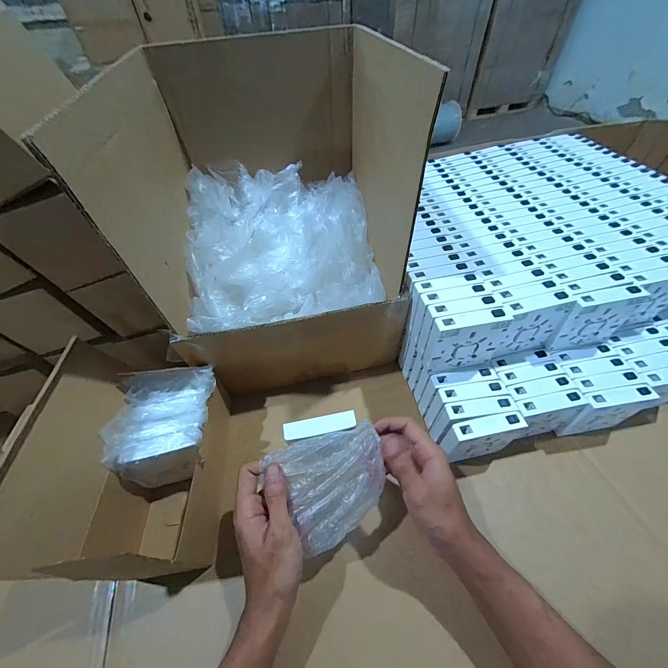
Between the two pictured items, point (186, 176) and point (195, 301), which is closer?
point (195, 301)

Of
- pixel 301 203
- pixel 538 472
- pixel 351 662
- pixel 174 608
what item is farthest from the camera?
pixel 301 203

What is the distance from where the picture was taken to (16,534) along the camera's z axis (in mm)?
235

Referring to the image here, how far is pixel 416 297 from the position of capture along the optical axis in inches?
14.68

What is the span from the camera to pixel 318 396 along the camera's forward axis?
1.532 ft

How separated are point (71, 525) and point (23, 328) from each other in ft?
1.015

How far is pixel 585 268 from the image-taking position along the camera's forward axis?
378mm

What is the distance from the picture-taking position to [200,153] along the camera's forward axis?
46.1 centimetres

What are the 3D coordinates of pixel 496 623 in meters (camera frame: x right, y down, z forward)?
(0.143, 0.256, 0.259)

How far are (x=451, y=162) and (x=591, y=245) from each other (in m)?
0.305

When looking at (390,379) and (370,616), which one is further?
(390,379)

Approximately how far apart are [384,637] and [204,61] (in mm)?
715

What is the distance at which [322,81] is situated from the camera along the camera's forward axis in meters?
0.437

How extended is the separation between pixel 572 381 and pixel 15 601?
696mm

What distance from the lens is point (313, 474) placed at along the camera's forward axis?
0.303m

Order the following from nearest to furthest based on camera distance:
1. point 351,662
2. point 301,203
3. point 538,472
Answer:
1. point 351,662
2. point 538,472
3. point 301,203

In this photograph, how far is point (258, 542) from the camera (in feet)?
0.883

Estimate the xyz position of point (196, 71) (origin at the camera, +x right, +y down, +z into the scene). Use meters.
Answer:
(-0.187, -0.357, 0.399)

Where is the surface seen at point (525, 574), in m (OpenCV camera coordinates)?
(0.209, 0.262, 0.319)

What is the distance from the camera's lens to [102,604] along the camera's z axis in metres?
0.313

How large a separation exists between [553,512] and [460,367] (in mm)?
204

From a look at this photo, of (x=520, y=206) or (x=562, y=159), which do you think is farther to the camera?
(x=562, y=159)

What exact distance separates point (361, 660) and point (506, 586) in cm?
16.1
